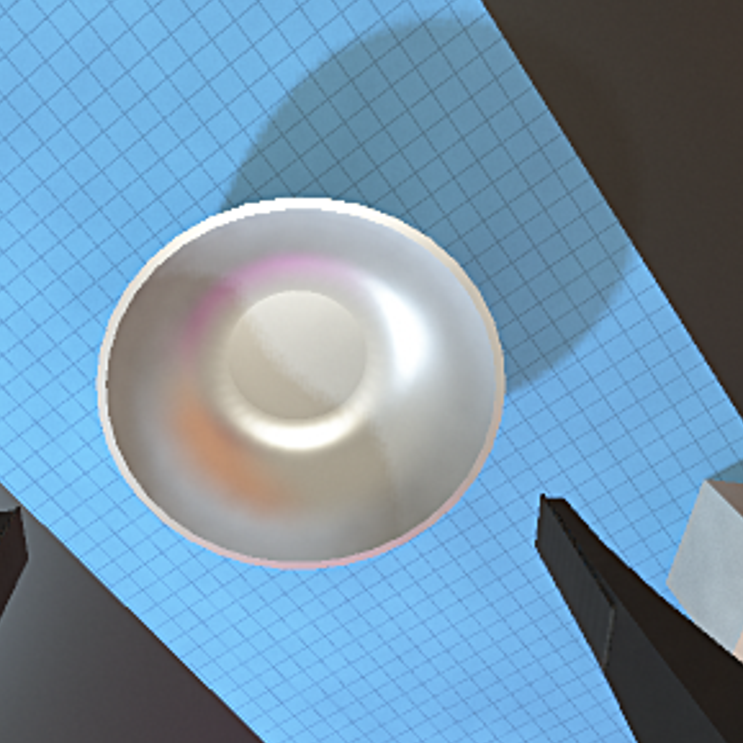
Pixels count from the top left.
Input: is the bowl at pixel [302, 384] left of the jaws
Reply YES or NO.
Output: NO.
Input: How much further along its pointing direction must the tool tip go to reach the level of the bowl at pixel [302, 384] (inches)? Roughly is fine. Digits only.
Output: 5
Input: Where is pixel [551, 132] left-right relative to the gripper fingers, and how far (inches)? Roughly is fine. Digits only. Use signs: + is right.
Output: +4
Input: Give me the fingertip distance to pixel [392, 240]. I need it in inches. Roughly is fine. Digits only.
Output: 4
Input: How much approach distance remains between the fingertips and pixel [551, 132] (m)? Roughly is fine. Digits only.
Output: 0.13
